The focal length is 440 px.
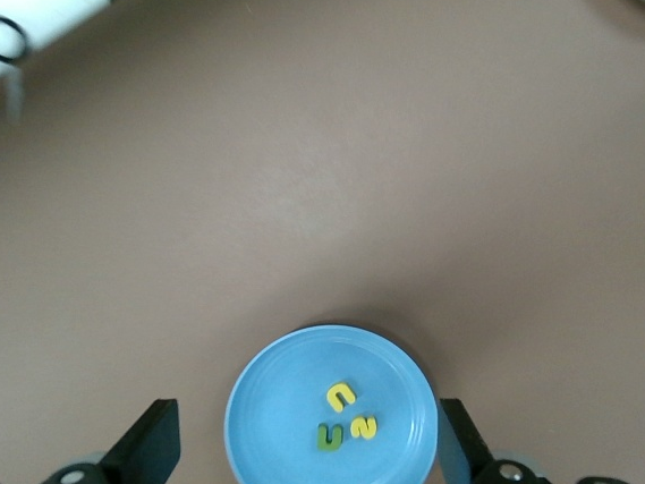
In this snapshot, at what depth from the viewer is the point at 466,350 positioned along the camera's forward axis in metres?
0.423

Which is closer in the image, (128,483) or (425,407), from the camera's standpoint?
(128,483)

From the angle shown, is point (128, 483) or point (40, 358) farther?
point (40, 358)

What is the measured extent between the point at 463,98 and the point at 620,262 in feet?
0.728

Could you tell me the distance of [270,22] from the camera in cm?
41.4

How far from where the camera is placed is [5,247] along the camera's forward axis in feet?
1.414

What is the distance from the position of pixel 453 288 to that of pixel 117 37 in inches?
15.74

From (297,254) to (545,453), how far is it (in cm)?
31.6

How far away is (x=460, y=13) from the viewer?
408 millimetres

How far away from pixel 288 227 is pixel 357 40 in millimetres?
188

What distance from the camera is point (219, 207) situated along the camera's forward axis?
423mm

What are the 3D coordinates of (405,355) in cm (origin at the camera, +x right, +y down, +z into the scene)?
(7.6, 10.4, 40.0)

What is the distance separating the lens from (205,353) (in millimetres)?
430

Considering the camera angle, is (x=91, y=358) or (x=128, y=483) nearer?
(x=128, y=483)

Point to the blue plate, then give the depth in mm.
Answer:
(254,418), 422 mm

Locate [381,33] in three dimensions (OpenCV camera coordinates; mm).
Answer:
(56, -197, 411)

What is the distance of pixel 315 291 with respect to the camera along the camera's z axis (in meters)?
0.425

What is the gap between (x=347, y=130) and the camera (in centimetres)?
41.6
